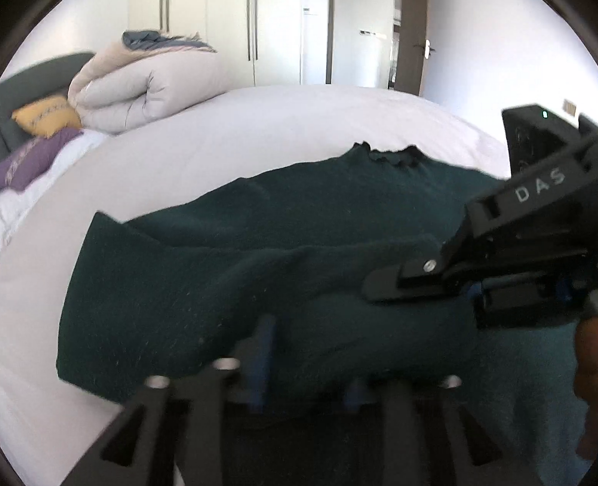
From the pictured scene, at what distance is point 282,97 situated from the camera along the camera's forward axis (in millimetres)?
723

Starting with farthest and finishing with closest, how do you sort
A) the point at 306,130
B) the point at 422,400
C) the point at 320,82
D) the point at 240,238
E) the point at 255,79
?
the point at 320,82 → the point at 255,79 → the point at 306,130 → the point at 240,238 → the point at 422,400

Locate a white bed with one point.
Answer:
(263, 120)

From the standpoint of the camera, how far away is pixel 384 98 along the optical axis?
74.4 cm

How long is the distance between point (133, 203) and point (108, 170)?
269 millimetres

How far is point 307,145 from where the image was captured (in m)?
0.355

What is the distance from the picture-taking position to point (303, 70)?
5.721ft

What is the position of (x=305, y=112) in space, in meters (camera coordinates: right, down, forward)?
(0.016, -0.326, 0.525)

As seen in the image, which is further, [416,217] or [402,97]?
[402,97]

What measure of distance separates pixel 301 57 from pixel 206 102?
1394 millimetres

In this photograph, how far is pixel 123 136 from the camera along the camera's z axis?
623 millimetres

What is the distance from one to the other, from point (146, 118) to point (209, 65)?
1.261 feet

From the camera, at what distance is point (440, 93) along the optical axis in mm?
1403

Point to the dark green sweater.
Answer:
[232,269]

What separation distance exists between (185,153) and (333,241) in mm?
341

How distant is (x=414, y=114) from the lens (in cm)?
57.5

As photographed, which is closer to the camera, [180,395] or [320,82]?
[180,395]

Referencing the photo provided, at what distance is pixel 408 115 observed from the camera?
55.3cm

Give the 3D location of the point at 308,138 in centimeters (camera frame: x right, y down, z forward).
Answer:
(1.5, -17.9, 37.8)
